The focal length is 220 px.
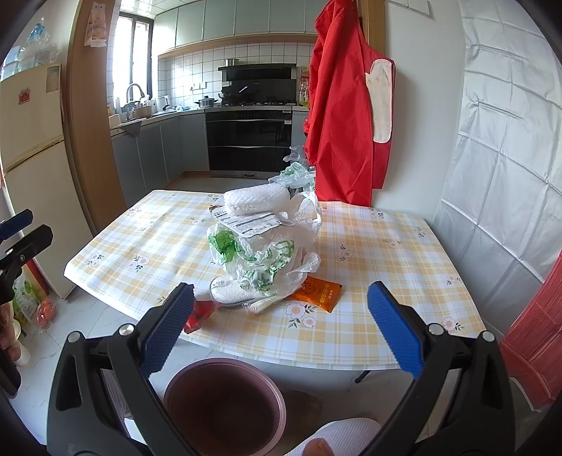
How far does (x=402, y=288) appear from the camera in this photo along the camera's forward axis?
44.9 cm

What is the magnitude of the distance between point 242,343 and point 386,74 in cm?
78.4

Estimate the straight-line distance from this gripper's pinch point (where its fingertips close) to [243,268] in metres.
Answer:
0.253

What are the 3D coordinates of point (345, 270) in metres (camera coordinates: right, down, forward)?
(0.157, 0.112, 0.510)

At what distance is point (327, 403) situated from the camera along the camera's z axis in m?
0.578

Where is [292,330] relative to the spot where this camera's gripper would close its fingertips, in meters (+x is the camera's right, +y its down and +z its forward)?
(0.018, 0.162, 0.241)

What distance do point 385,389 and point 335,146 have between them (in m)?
0.947

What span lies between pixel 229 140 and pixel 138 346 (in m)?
2.293

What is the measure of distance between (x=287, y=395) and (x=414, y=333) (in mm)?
702

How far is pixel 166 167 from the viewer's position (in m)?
1.924

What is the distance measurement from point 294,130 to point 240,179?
2.543ft

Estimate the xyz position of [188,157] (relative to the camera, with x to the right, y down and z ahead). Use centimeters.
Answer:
(-105.3, -76.7, 221.4)

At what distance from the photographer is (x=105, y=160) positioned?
1022 millimetres

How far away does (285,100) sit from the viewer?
2174mm

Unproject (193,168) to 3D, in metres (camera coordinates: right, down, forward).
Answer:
(-1.018, -0.651, 2.284)

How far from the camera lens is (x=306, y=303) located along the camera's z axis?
42.5cm

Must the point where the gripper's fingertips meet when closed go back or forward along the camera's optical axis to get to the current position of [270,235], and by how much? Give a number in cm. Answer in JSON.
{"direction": "forward", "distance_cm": 26.2}

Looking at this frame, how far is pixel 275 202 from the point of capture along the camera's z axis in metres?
0.409

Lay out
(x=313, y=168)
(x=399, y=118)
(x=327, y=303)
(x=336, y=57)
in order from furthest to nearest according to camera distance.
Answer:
(x=313, y=168) > (x=399, y=118) > (x=336, y=57) > (x=327, y=303)

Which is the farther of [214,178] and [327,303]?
[214,178]

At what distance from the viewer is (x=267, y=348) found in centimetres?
33.7

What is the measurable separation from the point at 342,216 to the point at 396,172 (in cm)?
26.6

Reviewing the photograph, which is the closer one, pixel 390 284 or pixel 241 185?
pixel 390 284

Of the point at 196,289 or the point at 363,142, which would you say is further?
the point at 363,142

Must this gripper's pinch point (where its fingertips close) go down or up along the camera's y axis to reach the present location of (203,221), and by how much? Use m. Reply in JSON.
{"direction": "up", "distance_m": 0.047}

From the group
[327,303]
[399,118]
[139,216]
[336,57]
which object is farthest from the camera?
[139,216]

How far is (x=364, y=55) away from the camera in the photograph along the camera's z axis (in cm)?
49.5
